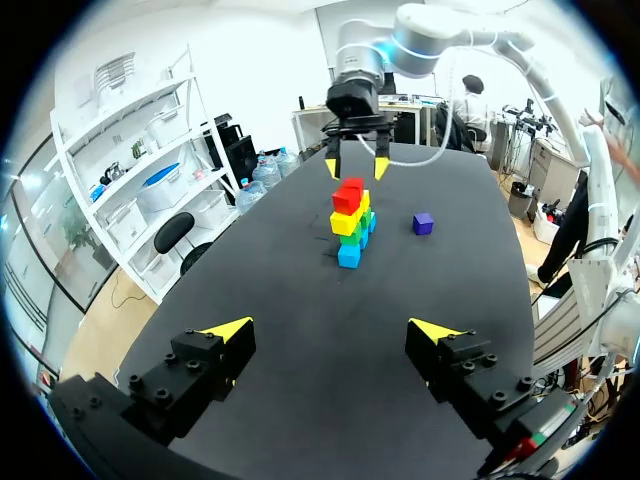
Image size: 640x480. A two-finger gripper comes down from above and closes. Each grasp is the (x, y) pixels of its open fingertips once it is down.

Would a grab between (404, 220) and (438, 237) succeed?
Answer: Yes

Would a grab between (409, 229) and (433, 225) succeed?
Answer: Yes

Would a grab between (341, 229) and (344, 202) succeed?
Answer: No

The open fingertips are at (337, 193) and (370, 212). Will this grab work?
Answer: Yes

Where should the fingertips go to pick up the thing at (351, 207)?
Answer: [[325, 216], [371, 195]]

